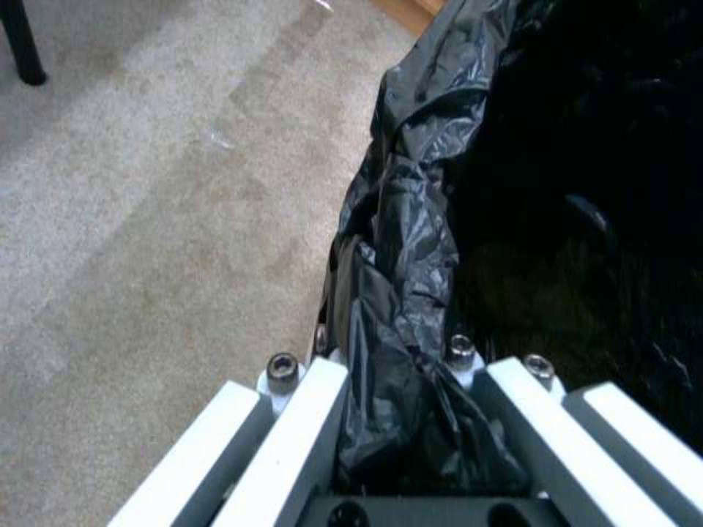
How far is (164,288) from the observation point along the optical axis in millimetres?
411

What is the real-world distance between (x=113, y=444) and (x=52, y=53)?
1.357 ft

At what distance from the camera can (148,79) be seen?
524 millimetres

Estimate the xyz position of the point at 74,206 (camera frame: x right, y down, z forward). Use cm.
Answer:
(-31.9, -4.8, 41.1)

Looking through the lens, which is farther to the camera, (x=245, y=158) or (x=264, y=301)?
(x=245, y=158)

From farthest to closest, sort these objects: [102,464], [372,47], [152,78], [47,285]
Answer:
[372,47], [152,78], [47,285], [102,464]

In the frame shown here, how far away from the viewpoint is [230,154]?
1.718 ft

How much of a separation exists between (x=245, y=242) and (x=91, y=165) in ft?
0.65

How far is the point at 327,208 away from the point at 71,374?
0.34 m

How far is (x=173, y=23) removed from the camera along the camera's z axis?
0.59m

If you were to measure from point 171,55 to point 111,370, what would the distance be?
0.39m

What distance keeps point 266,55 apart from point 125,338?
0.44m

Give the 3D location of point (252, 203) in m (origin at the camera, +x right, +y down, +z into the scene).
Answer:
(-0.138, -0.061, 0.503)

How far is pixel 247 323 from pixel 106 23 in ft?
1.39

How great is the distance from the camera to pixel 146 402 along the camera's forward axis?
0.36m

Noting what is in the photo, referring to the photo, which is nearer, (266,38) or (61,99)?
(61,99)

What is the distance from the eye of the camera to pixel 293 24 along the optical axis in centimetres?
71.4

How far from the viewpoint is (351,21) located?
0.80 metres

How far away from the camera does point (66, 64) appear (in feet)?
1.59

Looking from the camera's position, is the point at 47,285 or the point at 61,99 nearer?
the point at 47,285

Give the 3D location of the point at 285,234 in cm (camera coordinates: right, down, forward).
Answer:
(-9.1, -2.9, 50.4)

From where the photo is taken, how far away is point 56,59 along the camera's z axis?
1.580 ft

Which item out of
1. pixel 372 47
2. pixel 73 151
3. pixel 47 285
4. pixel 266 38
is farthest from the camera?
pixel 372 47
